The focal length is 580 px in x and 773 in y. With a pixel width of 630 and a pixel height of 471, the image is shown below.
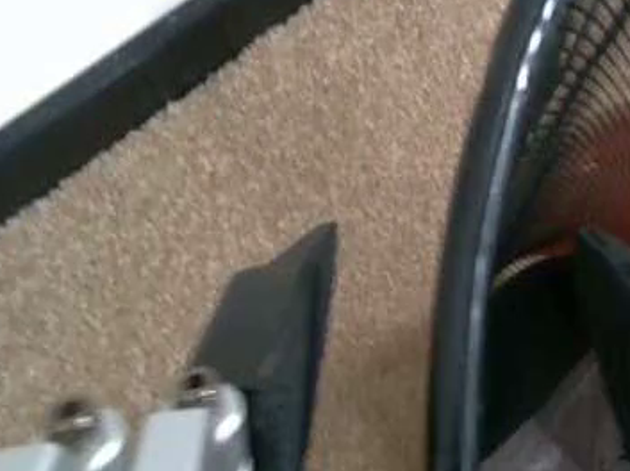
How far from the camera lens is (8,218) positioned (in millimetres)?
358

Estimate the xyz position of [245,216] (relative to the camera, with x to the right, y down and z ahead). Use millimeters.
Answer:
(-40, -8, 359)

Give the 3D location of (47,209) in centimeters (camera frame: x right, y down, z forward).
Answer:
(-15.1, -1.1, 36.2)

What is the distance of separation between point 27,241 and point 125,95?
0.280 ft

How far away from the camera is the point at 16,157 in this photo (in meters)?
0.329

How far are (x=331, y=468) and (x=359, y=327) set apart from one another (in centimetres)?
6.3

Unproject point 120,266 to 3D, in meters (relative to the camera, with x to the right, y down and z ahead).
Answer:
(-0.110, 0.014, 0.355)

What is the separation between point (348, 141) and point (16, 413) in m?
0.218

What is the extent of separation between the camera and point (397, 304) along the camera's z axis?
0.346m

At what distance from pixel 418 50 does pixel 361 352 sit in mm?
154

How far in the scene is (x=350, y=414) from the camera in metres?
0.332

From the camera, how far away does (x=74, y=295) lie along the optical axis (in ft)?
1.157

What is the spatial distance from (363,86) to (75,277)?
190mm

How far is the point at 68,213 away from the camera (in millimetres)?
362

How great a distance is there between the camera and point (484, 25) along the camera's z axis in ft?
1.254

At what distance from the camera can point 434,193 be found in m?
0.362

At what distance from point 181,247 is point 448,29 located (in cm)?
20.1

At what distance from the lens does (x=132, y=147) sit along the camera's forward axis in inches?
14.50
